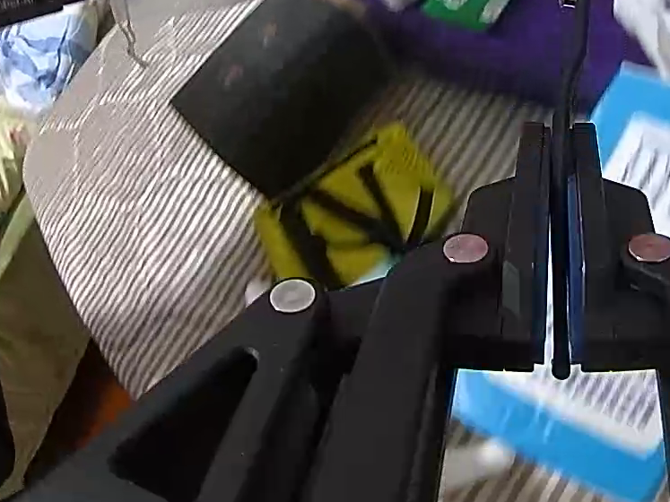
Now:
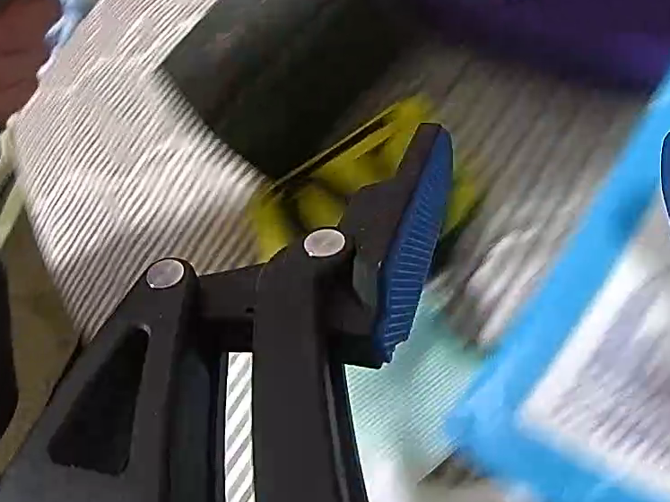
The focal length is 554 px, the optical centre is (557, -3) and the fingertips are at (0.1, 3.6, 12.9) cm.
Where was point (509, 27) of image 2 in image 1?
[479, 56]
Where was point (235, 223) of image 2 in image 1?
[241, 238]
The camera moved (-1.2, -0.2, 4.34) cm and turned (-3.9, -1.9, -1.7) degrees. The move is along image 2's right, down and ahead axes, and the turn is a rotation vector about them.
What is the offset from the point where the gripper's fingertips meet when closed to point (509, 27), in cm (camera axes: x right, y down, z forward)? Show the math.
Same point in image 1: (479, 56)
Lens distortion: too large to triangulate
Depth by eye: about 24.9 cm
Right of the camera = (x - centre x) * depth / focal length = (509 - 557) * 24.9 / 554 = -2.2 cm
Down from the camera = (y - centre y) * depth / focal length = (27 - (-3)) * 24.9 / 554 = 1.3 cm
Offset = (right, down, depth) - fingertips = (-2.2, 1.3, 24.9) - (0.1, 3.6, 12.9) = (-2.3, -2.3, 12.0) cm
Would closing now pinch that exact spot? no
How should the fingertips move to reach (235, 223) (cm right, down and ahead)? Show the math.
Same point in image 1: (241, 238)
Lens distortion: too large to triangulate
Depth by eye: about 23.7 cm
Right of the camera: about -16.9 cm
Down from the camera: about 11.9 cm
Offset = (right, down, depth) - fingertips = (-16.9, 11.9, 23.7) - (0.1, 3.6, 12.9) = (-17.0, 8.3, 10.8) cm
Would closing now pinch that exact spot? no
